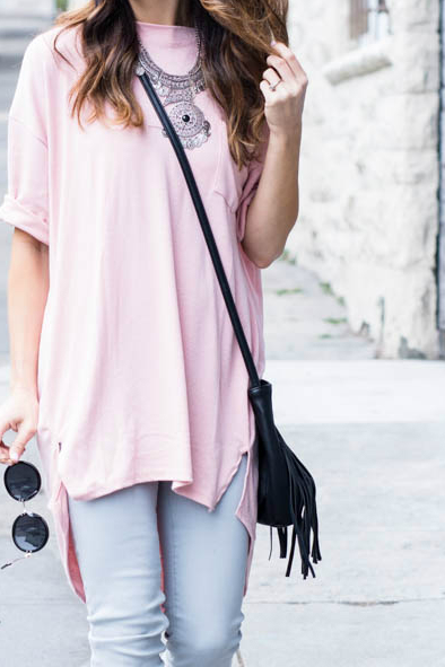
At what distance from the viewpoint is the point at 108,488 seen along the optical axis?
2815 mm

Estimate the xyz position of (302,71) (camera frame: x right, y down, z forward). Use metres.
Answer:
(0.14, -0.45, 2.95)

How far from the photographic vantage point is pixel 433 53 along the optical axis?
329 inches

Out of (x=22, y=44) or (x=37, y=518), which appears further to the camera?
(x=22, y=44)

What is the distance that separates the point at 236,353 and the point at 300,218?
8.99 m

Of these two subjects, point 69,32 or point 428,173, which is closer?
point 69,32

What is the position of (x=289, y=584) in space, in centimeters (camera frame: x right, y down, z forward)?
(21, 78, 526)

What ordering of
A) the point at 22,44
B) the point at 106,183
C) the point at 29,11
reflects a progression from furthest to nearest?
the point at 29,11 → the point at 22,44 → the point at 106,183

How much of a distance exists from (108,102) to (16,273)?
0.37 metres

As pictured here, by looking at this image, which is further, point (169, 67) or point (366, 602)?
point (366, 602)

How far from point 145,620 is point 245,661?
1.76 m

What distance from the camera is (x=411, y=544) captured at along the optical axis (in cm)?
553

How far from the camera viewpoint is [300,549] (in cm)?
302

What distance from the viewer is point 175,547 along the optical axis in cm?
290

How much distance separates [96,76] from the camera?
9.44 ft

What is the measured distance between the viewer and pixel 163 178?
287cm

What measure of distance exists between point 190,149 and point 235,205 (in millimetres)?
142

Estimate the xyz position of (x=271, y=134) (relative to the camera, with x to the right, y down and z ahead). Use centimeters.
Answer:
(8, -34, 292)

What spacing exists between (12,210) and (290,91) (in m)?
0.53

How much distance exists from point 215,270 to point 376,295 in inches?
245

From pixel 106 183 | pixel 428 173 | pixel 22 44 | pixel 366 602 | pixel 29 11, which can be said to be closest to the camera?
pixel 106 183

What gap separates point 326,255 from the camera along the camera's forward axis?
11.1m

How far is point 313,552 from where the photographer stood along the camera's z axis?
3.15m
